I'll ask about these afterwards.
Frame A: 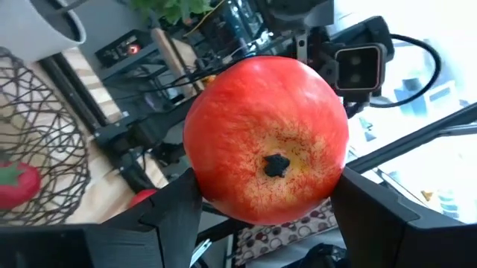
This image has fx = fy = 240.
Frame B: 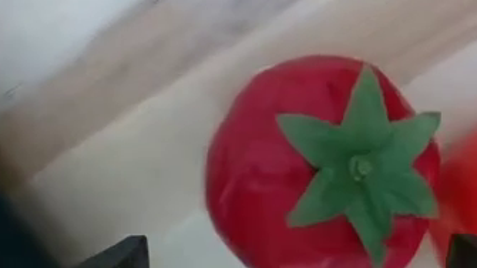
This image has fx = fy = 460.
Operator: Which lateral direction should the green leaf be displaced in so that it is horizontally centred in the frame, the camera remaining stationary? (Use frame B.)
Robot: Left
